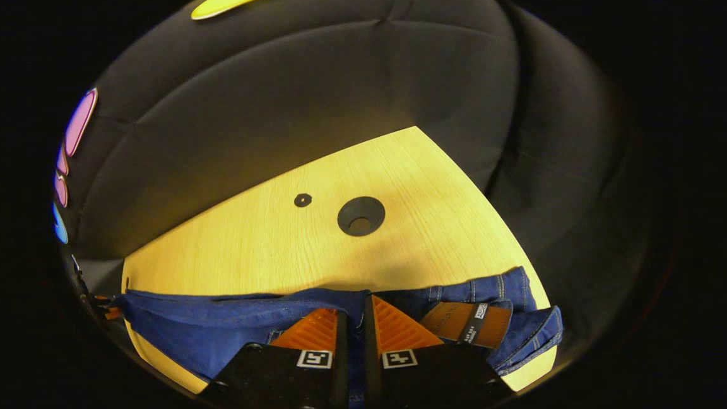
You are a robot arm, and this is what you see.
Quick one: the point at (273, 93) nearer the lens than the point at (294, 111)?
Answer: yes
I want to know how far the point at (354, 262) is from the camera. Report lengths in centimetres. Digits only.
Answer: 18.6
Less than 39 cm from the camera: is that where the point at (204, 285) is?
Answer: yes
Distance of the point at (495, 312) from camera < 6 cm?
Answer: no
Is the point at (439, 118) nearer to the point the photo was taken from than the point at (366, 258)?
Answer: no
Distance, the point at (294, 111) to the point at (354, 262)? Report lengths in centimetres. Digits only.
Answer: 19.6
